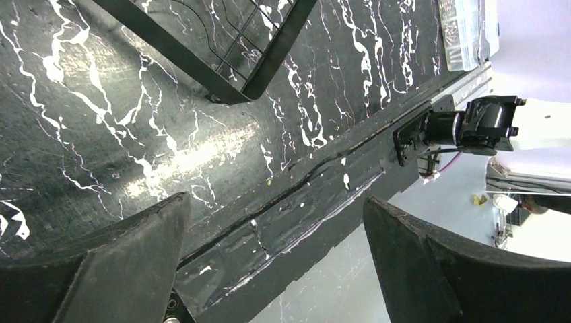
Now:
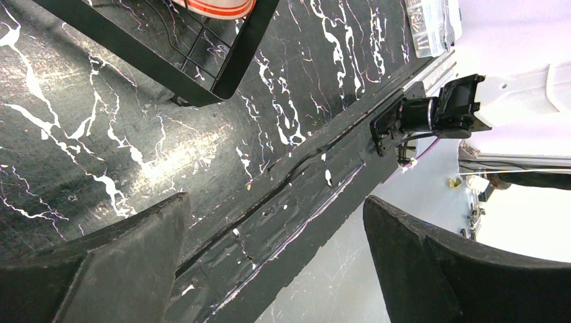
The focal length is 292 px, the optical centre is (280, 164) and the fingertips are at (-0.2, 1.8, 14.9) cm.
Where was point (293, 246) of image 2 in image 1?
[306, 243]
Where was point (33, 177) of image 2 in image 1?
[87, 154]
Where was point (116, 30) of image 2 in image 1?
[165, 35]
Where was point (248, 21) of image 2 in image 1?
[280, 29]
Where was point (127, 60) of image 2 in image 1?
[171, 59]
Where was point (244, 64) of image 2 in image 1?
[273, 68]
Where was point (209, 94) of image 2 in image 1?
[239, 94]
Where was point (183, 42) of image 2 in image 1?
[221, 45]
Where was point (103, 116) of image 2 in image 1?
[147, 107]
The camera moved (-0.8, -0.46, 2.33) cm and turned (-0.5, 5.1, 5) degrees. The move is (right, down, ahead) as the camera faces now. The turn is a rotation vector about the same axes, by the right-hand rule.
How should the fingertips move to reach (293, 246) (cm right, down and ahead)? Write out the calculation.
Same point in image 1: (306, 243)
Lens distortion: small
Corrected for the turn = (306, 243) rotated by (0.5, -5.1, -5) degrees = (287, 238)
Disparity in y = 238 - 246 = -8 px, too small to triangulate
Depth by eye ≈ 39.4 cm
Right of the camera = (x - centre x) · depth / focal length = (293 - 280) · 39.4 / 292 = 1.8 cm
Down from the camera = (y - centre y) · depth / focal length = (246 - 164) · 39.4 / 292 = 11.1 cm
Offset = (right, down, depth) - fingertips = (1.8, 11.1, 39.4) - (-0.2, 1.8, 14.9) = (2.0, 9.3, 24.5) cm
Would the fingertips close on that exact spot? no
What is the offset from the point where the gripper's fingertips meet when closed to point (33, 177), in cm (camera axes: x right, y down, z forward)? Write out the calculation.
Same point in image 1: (87, 154)
Lens distortion: small, but there's too little parallax to triangulate reliably
Depth by eye ≈ 21.4 cm
Right of the camera ≈ -18.4 cm
Down from the camera ≈ 1.0 cm
Offset = (right, down, depth) - fingertips = (-18.4, 1.0, 21.4) - (-0.2, 1.8, 14.9) = (-18.2, -0.8, 6.5) cm
Would the fingertips close on that exact spot? no
